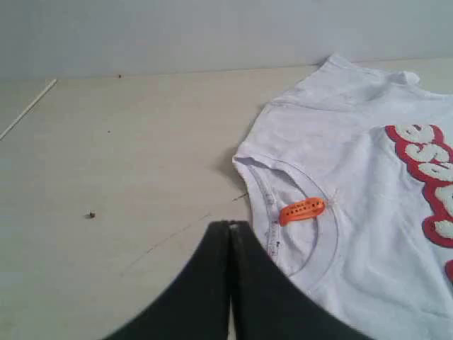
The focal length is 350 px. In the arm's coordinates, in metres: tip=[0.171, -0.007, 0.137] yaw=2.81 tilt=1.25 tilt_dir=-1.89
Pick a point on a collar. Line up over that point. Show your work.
Collar: at (265, 205)
Spot straight below the gripper: below the picture
Error right in the picture: about 0.034 m
Error up in the picture: about 0.183 m
Picture right, in the arm's axes = (cos(yaw), sin(yaw)) = (cos(2.81), sin(2.81)) = (-0.946, 0.326)
Picture up, in the arm's axes = (-sin(yaw), cos(yaw)) = (-0.326, -0.946)
Move = error right * picture right + error up * picture up = 0.034 * (-0.946, 0.326) + 0.183 * (-0.326, -0.946) = (-0.092, -0.162) m
New position = tip + move = (0.171, -0.007) + (-0.092, -0.162) = (0.079, -0.169) m
Distance to move = sqrt((-0.092)^2 + (-0.162)^2) = 0.186 m
Lined up to begin with (within 0.02 m)? 0.186 >= 0.02, so no
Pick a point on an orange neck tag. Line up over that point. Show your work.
Orange neck tag: at (303, 210)
Spot straight below the gripper: below the picture
Error right in the picture: about 0.070 m
Error up in the picture: about 0.164 m
Picture right, in the arm's axes = (cos(yaw), sin(yaw)) = (cos(2.81), sin(2.81)) = (-0.946, 0.326)
Picture up, in the arm's axes = (-sin(yaw), cos(yaw)) = (-0.326, -0.946)
Move = error right * picture right + error up * picture up = 0.070 * (-0.946, 0.326) + 0.164 * (-0.326, -0.946) = (-0.120, -0.132) m
New position = tip + move = (0.171, -0.007) + (-0.120, -0.132) = (0.051, -0.139) m
Distance to move = sqrt((-0.120)^2 + (-0.132)^2) = 0.178 m
Lined up to begin with (within 0.02 m)? 0.178 >= 0.02, so no
